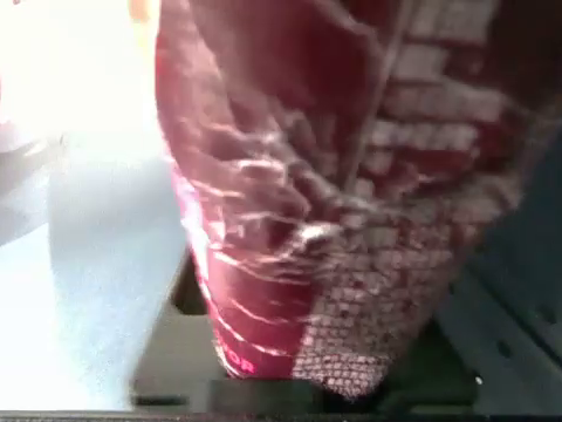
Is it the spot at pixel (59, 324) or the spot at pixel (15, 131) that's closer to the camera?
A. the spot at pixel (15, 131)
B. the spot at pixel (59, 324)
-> B. the spot at pixel (59, 324)
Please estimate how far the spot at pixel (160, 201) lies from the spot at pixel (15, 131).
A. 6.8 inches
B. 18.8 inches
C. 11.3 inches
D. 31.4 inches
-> A. 6.8 inches
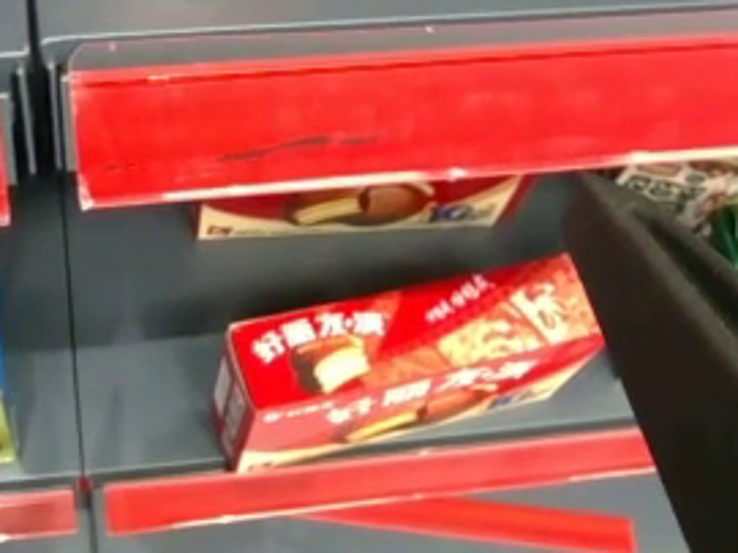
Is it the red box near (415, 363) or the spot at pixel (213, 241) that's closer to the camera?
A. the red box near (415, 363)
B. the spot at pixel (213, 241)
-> A. the red box near (415, 363)
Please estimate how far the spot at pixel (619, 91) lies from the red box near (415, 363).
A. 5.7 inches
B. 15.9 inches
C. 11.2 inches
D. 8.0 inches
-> C. 11.2 inches
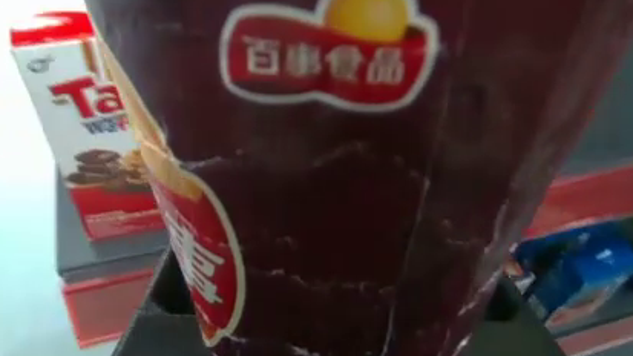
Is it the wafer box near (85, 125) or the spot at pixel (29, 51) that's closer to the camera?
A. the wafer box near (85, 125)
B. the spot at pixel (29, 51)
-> B. the spot at pixel (29, 51)
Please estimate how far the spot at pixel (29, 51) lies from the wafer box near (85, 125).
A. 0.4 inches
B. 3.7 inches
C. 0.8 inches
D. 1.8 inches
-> D. 1.8 inches
